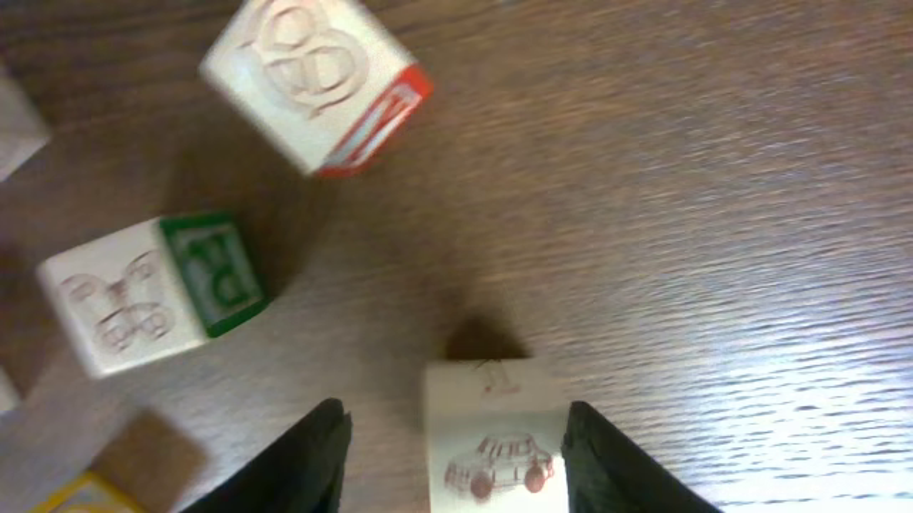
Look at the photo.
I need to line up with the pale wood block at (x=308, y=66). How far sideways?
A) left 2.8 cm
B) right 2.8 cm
A
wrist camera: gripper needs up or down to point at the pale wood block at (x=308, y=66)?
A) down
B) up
B
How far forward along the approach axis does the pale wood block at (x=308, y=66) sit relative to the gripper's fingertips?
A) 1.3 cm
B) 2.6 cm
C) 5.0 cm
B
